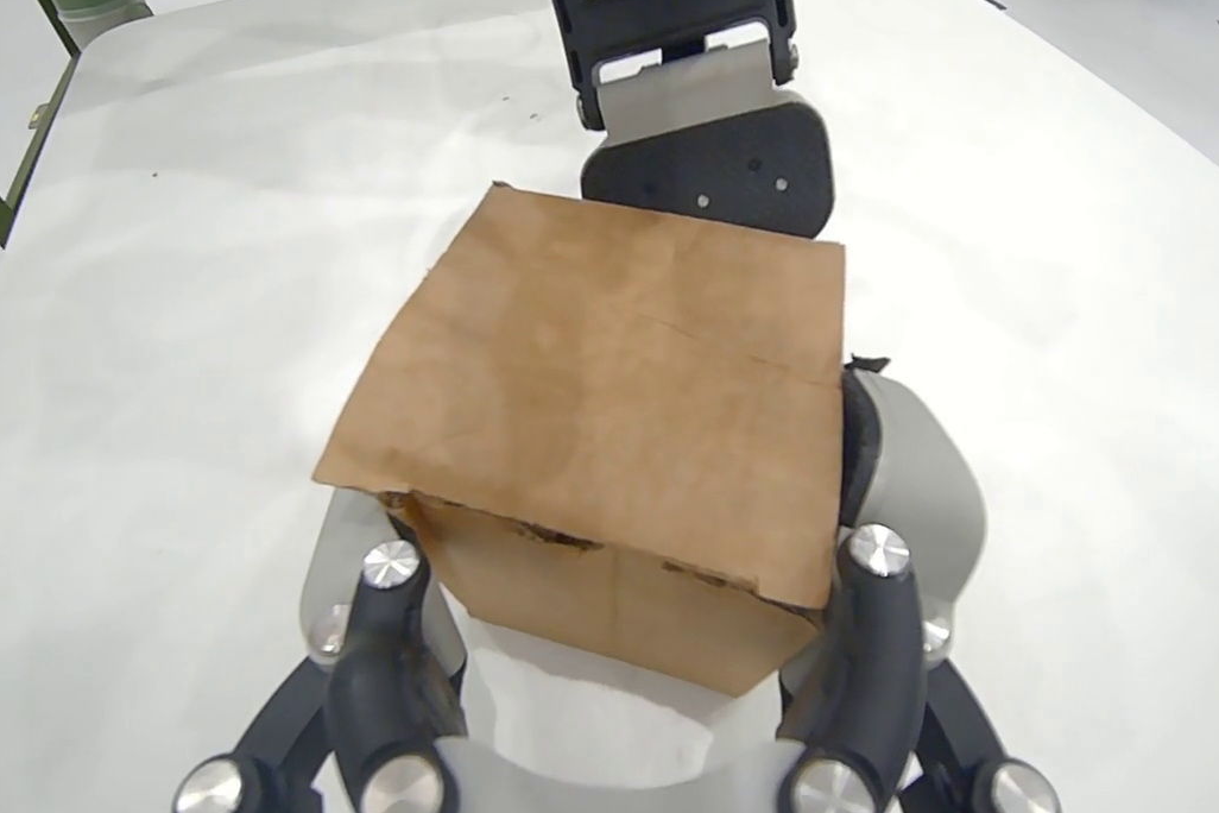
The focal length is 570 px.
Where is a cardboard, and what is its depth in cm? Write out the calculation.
Position in the image: (597, 414)
Opposite edges: (377, 347), (838, 486)
Apparent size = sqrt((838 - 377)^2 + (486 - 347)^2) = 481 px
Physical size: about 8.0 cm
Depth = focal length * physical size / apparent size = 570 * 8.0 / 481 = 9.5 cm
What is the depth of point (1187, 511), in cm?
17.4
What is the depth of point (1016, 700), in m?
0.15
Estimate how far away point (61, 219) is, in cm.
25.3
